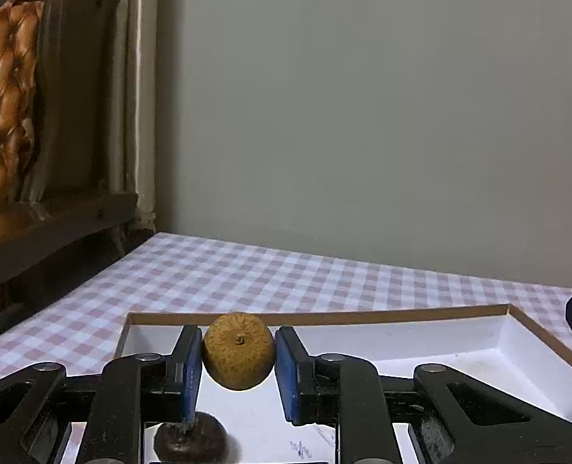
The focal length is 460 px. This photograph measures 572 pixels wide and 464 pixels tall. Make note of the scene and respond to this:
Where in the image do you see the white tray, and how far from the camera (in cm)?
(523, 359), 35.1 cm

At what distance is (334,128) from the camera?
0.615 meters

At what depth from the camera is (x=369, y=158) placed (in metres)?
0.611

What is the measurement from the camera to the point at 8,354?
12.52 inches

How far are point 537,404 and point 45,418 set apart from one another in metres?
0.355

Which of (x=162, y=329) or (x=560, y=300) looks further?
(x=560, y=300)

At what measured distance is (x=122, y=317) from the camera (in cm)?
40.9

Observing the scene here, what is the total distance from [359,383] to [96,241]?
558mm

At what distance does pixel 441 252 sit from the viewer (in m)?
0.617

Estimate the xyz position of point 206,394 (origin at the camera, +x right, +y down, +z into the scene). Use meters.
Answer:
(-0.054, 0.116, 0.308)

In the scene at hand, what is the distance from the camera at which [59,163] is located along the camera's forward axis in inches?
20.99

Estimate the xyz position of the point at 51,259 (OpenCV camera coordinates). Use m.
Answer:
(-0.275, 0.034, 0.493)

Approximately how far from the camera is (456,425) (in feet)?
0.241

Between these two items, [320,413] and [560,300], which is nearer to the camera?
[320,413]

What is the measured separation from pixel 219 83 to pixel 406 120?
0.270 meters

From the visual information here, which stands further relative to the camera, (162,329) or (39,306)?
(39,306)

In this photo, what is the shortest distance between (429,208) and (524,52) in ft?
0.832

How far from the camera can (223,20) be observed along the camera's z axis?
0.611 metres
